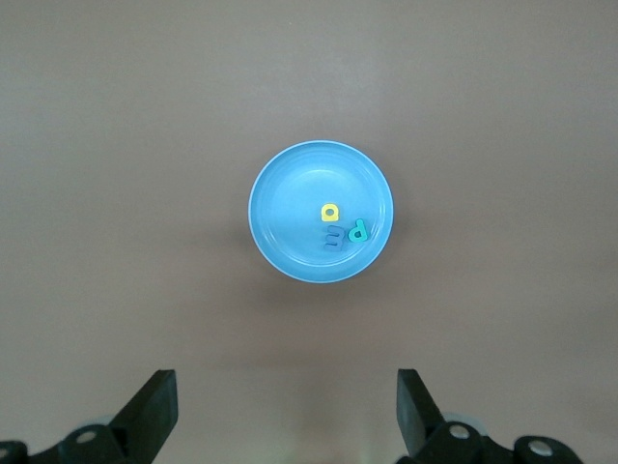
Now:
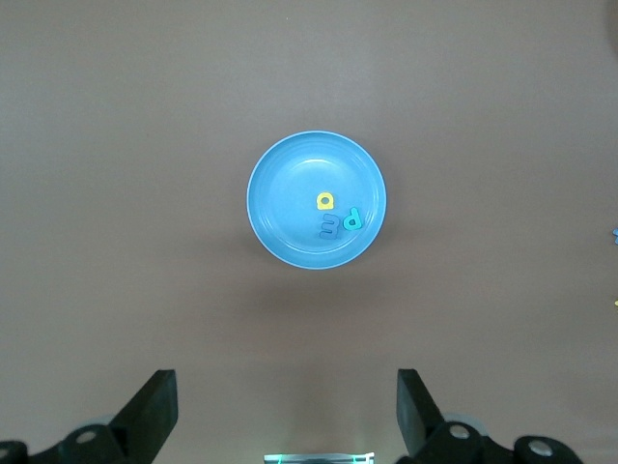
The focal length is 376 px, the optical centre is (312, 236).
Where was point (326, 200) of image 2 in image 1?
[331, 212]
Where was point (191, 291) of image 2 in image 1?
[191, 305]
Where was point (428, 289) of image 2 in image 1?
[436, 303]
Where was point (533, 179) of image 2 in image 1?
[546, 189]
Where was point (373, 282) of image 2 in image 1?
[379, 296]
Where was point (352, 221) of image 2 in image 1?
[358, 233]
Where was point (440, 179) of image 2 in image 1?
[450, 189]
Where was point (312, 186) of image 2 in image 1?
[316, 197]
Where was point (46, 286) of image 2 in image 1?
[42, 300]
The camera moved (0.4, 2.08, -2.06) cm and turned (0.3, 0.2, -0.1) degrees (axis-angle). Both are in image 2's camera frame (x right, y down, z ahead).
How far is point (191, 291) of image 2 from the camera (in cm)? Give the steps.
Same point in image 1: (191, 305)
Lens distortion: small
Corrected for the turn = (191, 305) rotated by (-0.3, -0.2, 0.1) degrees = (189, 307)
Disparity in y = 307 - 291 = 16 px
Pixels from centre = 307 - 236 = 71 px
Depth = (focal length · move down - pixels from centre · move ahead) / disparity = (376 · 2.08 - 71 · (-2.06)) / 16 = (782.08 - (-146.26)) / 16 = 928.34 / 16 = 58.0 cm
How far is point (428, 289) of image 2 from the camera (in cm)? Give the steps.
Same point in image 1: (436, 303)
Lens distortion: small
Corrected for the turn = (436, 303) rotated by (-0.3, -0.2, 0.1) degrees = (435, 305)
Disparity in y = 305 - 289 = 16 px
Pixels from centre = 305 - 236 = 69 px
Depth = (focal length · move down - pixels from centre · move ahead) / disparity = (376 · 2.08 - 69 · (-2.06)) / 16 = (782.08 - (-142.14)) / 16 = 924.22 / 16 = 57.8 cm
